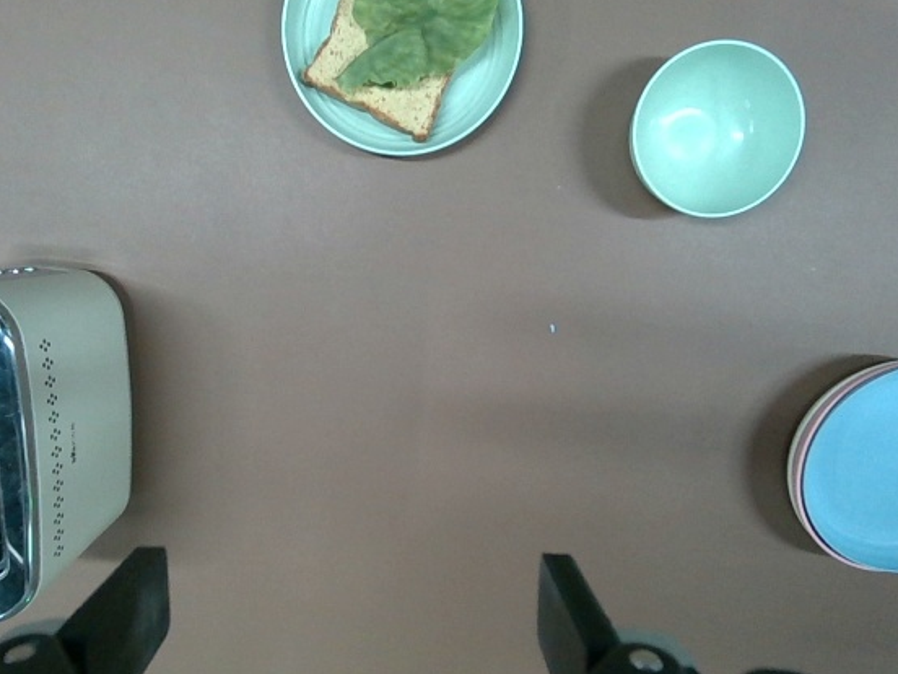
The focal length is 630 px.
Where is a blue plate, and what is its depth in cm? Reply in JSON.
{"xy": [867, 472], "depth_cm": 57.4}
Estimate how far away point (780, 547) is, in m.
0.61
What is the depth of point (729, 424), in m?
0.59
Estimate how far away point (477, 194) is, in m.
0.56
